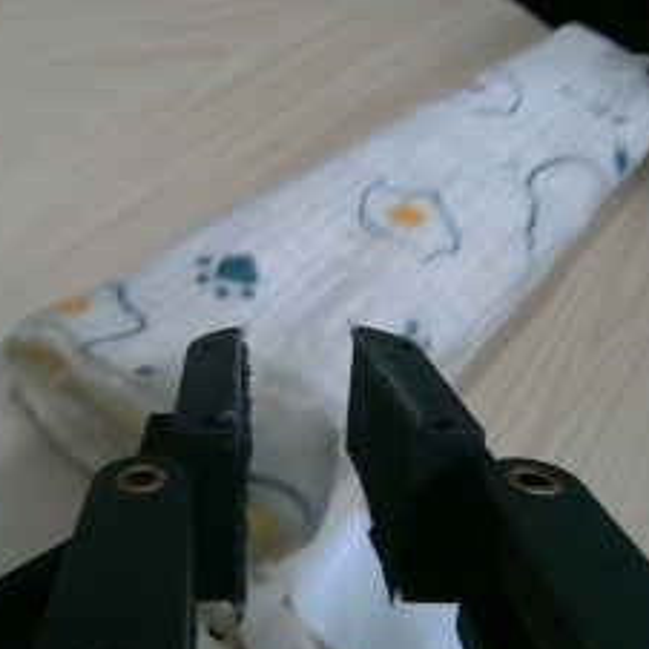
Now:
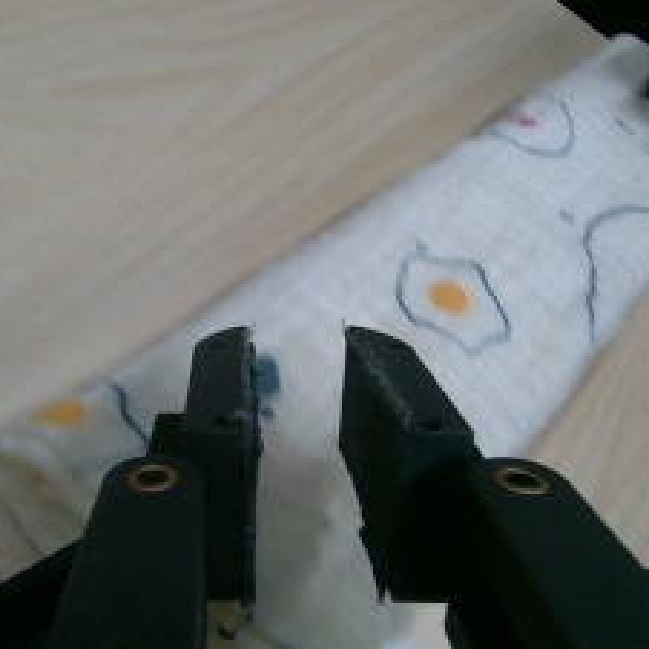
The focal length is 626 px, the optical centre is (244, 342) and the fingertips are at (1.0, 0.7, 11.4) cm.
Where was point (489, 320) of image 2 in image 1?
[440, 235]
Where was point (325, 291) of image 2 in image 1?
[296, 210]
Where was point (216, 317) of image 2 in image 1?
[201, 236]
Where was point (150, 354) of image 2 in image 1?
[146, 266]
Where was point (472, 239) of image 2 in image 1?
[427, 175]
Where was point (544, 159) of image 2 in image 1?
[492, 117]
